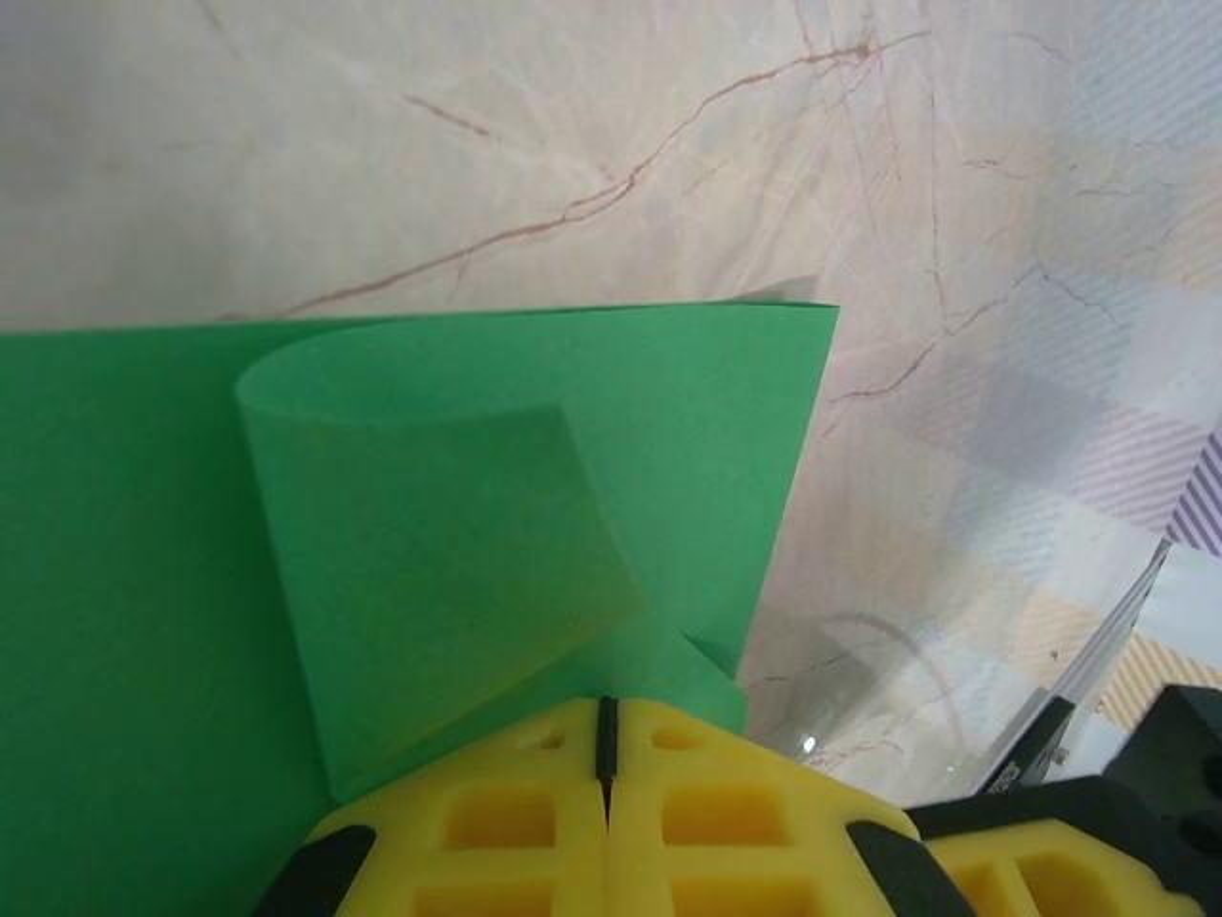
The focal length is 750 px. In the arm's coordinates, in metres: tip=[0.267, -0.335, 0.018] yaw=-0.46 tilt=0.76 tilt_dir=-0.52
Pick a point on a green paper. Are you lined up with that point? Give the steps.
Green paper: pixel (163, 768)
Spot straight below the gripper: (592, 732)
Offset right in the picture ≈ -0.043 m
Offset up in the picture ≈ 0.029 m (measured in the arm's xy plane; from this camera angle, the point appears below the landing spot)
Picture right, in the arm's axes = (cos(yaw), sin(yaw)) = (cos(-0.46), sin(-0.46)) = (0.896, -0.444)
Picture up, in the arm's axes = (-sin(yaw), cos(yaw)) = (0.444, 0.896)
Move = offset right × picture right + offset up × picture up = -0.043 × (0.896, -0.444) + 0.029 × (0.444, 0.896) = (-0.026, 0.045) m
New position = tip + move = (0.267, -0.335) + (-0.026, 0.045) = (0.241, -0.290) m
Distance to move = √((-0.026)² + 0.045²) = 0.052 m
Lined up (within 0.02 m)? 0.052 ≥ 0.02, so no
